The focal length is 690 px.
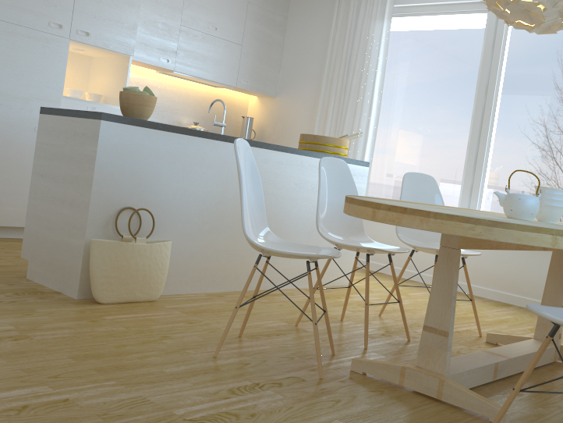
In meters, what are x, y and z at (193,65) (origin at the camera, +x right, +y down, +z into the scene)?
(-0.82, -1.36, 6.39)

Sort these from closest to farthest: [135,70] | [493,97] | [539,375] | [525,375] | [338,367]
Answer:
[525,375]
[338,367]
[539,375]
[493,97]
[135,70]

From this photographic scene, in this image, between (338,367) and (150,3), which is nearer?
(338,367)

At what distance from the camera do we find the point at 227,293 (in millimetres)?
4247

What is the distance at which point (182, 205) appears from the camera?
391 centimetres

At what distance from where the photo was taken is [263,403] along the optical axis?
235 cm

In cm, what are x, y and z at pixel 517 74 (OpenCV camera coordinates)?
(195, -113, 568)

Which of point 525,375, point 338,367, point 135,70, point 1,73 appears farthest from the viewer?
point 135,70

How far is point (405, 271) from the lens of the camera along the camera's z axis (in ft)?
20.2

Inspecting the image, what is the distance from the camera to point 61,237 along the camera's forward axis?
361 cm

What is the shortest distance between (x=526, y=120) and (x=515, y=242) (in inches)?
143

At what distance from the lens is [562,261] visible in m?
3.62

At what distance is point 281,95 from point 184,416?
214 inches

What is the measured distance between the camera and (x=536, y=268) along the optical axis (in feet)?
17.7

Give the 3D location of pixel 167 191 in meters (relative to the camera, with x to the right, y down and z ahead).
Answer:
(-0.63, -0.11, 3.82)

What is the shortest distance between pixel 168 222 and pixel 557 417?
2.19m

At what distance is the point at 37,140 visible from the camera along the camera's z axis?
382cm

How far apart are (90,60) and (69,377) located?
4.24 metres

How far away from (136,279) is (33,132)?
2102 millimetres

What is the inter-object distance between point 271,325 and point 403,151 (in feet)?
10.7

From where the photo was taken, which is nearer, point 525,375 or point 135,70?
point 525,375

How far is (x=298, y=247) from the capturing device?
3.08 m

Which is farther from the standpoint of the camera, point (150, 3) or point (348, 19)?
point (348, 19)
